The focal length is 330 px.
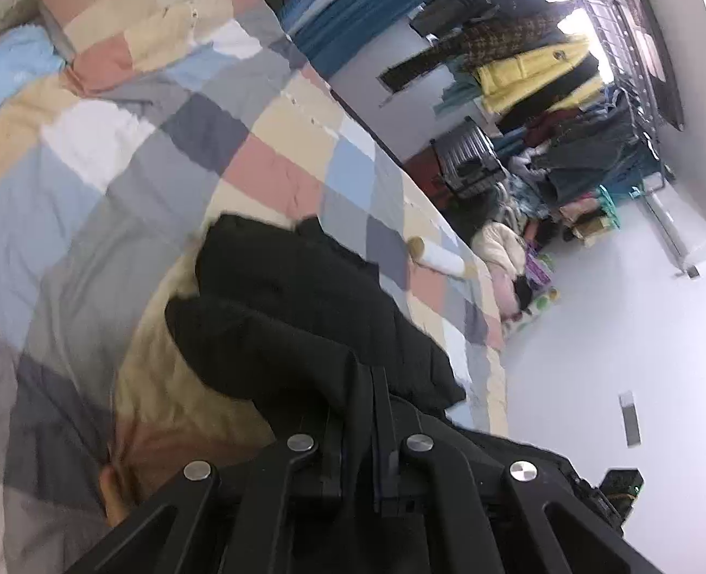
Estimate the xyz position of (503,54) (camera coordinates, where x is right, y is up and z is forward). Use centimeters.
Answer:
(65.6, 103.0, 110.1)

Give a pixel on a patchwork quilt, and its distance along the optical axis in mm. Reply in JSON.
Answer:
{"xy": [94, 171], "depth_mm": 366}

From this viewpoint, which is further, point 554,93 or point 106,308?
point 554,93

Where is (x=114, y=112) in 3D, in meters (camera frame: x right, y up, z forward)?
(-0.413, 0.301, 0.409)

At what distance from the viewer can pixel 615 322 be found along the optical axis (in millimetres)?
1774

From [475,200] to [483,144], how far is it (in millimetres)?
426

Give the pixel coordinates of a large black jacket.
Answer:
(311, 313)

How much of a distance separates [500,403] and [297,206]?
103.5cm

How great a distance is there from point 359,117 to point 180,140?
7.572 ft

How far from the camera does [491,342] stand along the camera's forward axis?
1.282m

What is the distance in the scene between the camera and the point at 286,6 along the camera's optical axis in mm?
894

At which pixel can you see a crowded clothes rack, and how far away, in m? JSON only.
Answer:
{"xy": [555, 89], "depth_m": 1.160}

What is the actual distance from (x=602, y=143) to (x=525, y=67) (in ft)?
2.370

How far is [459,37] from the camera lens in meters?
1.198

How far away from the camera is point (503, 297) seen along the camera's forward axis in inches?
82.51

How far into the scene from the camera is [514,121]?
132.0cm

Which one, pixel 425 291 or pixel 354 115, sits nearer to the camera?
pixel 425 291

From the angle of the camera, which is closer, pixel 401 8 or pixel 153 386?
pixel 153 386

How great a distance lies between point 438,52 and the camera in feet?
4.331

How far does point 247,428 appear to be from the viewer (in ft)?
1.419
